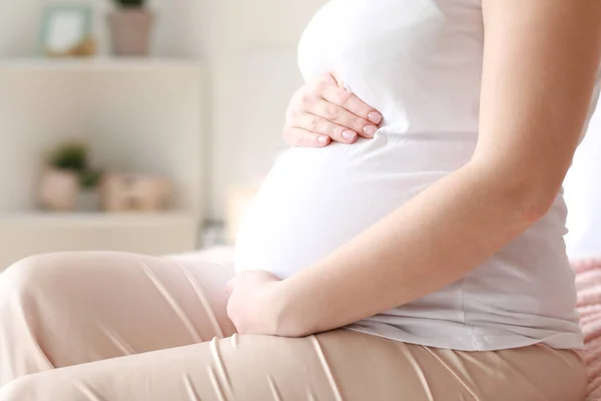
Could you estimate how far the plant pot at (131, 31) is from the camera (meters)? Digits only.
2.77
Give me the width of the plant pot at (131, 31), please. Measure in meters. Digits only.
0.09
